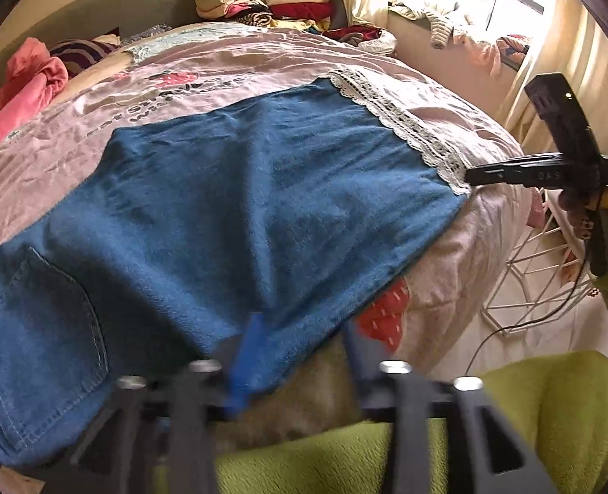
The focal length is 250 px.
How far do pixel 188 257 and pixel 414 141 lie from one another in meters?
0.219

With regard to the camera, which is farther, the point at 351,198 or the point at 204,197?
the point at 351,198

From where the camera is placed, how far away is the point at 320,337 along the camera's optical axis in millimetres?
114

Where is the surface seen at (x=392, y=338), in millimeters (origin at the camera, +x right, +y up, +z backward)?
(54, -54, -138)

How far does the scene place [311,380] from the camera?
0.117 meters

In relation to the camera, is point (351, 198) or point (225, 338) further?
point (351, 198)

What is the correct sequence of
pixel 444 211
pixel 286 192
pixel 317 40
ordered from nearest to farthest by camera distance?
pixel 286 192 → pixel 444 211 → pixel 317 40

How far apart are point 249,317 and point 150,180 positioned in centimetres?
11.3

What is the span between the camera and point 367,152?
0.192 metres

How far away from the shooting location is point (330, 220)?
0.146 meters

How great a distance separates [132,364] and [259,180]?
0.125 meters

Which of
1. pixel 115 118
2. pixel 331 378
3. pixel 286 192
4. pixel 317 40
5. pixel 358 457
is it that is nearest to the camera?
pixel 358 457

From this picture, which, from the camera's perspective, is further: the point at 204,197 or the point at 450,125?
the point at 450,125

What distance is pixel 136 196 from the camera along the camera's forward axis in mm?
133

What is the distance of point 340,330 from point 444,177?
16.6cm

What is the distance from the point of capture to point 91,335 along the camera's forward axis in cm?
8.8

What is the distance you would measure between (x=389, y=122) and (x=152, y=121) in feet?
0.806

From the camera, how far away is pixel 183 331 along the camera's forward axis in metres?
0.100

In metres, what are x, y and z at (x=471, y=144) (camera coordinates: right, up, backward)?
(0.209, 0.130, -0.247)

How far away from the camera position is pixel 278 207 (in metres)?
0.143

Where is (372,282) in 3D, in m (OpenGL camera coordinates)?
(0.036, -0.019, -0.130)

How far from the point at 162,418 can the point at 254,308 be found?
6.7 cm

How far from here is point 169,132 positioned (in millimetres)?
176
